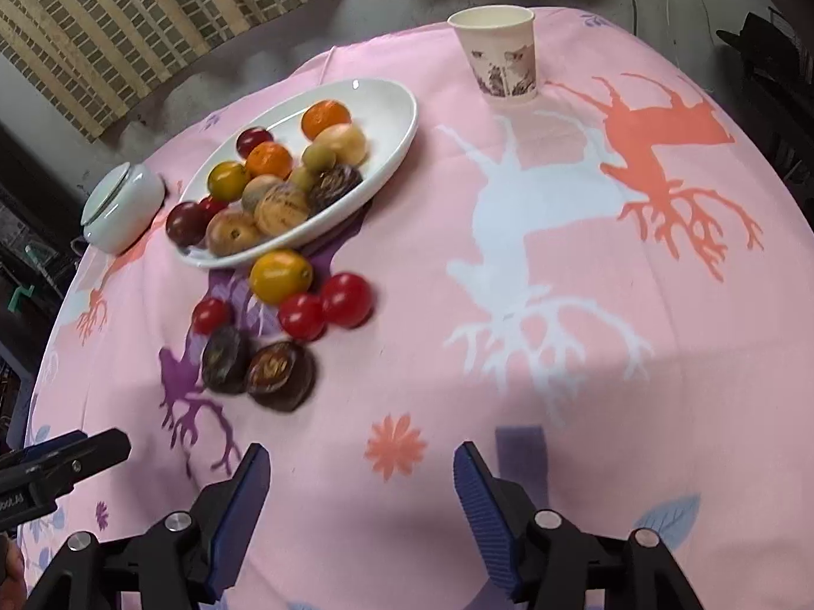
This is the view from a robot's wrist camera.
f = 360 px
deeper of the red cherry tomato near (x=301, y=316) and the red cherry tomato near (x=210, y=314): red cherry tomato near (x=210, y=314)
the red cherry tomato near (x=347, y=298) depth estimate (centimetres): 19.9
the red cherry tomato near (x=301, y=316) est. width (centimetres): 2.8
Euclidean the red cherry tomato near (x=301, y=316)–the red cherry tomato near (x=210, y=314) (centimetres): 8.2
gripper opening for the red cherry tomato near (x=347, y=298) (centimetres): 2.9
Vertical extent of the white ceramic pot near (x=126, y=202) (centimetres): 7.7
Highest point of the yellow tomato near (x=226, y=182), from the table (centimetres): 5.0
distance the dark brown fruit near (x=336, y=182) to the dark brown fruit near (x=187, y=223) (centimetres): 13.5
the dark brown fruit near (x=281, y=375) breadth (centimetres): 3.9
